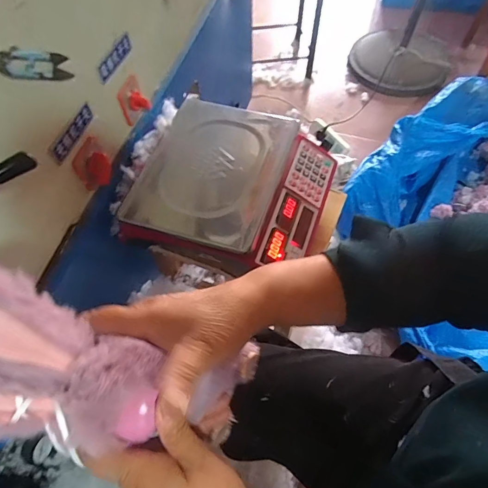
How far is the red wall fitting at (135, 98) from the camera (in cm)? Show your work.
Opposite edges: (127, 76), (147, 111)
Real size: about 6.7 cm
Apparent size = sqrt((147 - 127)^2 + (111 - 76)^2) = 40 px
Focal length: about 370 px
Distance from the camera = focal length * real size / apparent size = 370 * 6.7 / 40 = 62.0 cm
